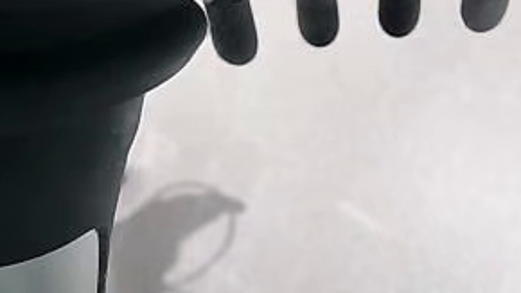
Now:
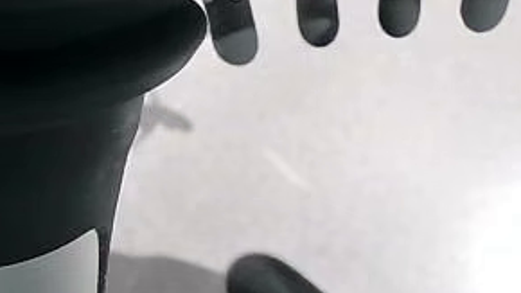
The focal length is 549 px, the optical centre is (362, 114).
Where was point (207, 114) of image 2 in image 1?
[290, 188]
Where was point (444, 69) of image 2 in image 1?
[511, 94]
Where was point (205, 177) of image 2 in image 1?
[300, 250]
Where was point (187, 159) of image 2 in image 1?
[280, 236]
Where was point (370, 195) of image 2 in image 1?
[467, 235]
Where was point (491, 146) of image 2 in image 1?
out of view
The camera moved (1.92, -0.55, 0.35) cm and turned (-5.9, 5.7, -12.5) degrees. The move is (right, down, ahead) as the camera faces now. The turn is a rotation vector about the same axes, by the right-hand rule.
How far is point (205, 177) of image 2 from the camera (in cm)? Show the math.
Same point in image 1: (300, 250)
Lens distortion: small
Corrected for the turn = (300, 250) rotated by (5.9, -5.7, 12.5) degrees = (224, 171)
Parallax in x = 224 - 205 = 19 px
Pixels from centre = 224 - 362 = -138 px
Depth = (focal length * move right - pixels from centre * move ahead) / parallax = (549 * 1.92 - (-138) * 0.35) / 19 = (1054.08 - (-48.3)) / 19 = 1102.38 / 19 = 58.0 cm
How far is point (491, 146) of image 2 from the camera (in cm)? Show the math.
Same point in image 1: out of view, so can't triangulate
Depth ~ 58.3 cm
